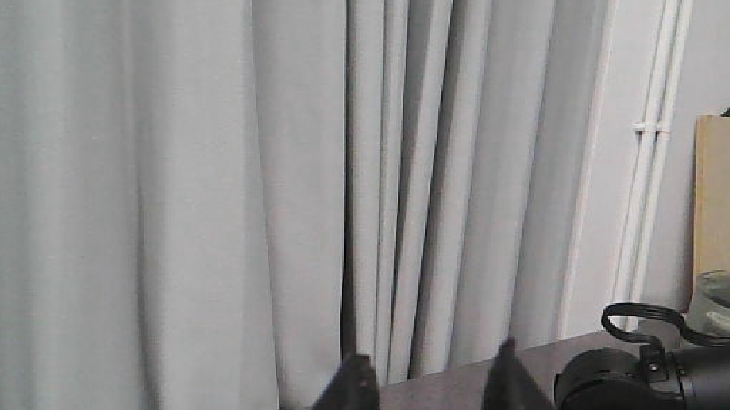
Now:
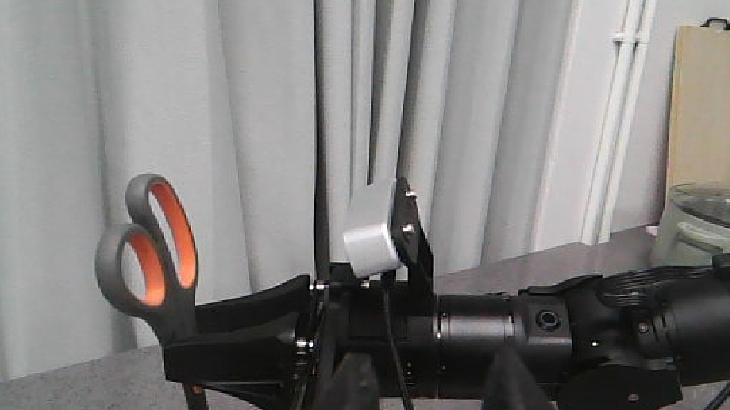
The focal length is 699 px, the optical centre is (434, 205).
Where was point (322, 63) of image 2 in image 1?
[351, 157]
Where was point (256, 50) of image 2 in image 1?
[289, 146]
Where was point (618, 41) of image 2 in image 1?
[639, 131]
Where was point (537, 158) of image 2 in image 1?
[561, 246]
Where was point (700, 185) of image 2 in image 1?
[727, 273]
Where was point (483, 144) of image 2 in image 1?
[507, 233]
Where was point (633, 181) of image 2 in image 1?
[660, 268]
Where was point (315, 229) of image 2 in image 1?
[341, 318]
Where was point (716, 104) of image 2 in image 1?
out of view
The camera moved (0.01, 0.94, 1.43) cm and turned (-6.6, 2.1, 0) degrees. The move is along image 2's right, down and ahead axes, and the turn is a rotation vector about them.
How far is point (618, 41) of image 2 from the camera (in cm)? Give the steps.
In image 1: (639, 131)
Lens distortion: small
With the camera's turn undone = (639, 131) rotated by (6.6, -2.1, 0) degrees = (615, 49)
Parallax in y = 49 - 41 = 8 px, too small to triangulate
Depth by eye ≈ 112.3 cm
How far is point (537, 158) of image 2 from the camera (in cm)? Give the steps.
In image 1: (561, 246)
Lens distortion: small
With the camera's turn undone = (561, 246) rotated by (6.6, -2.1, 0) degrees = (535, 165)
Parallax in y = 165 - 158 = 7 px, too small to triangulate
Depth by eye ≈ 108.2 cm
